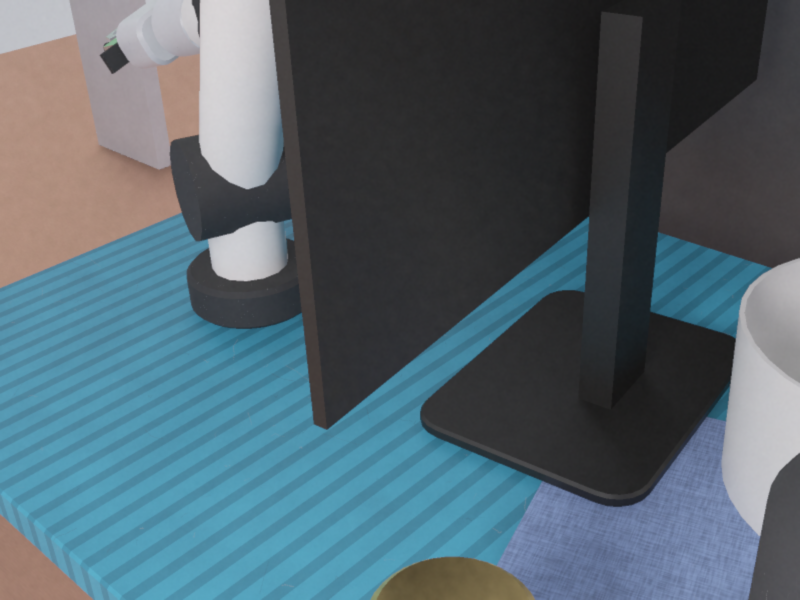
### Based on this photo, what's the distance between the monitor at pixel (x=485, y=185) and the spot at (x=517, y=337)?
27.8 centimetres

### Is the monitor at pixel (x=485, y=185) further away from the camera than the spot at (x=475, y=372)?
no

### With the spot at (x=450, y=405) as zero, what's the depth of the spot at (x=696, y=271)?
17.2 centimetres

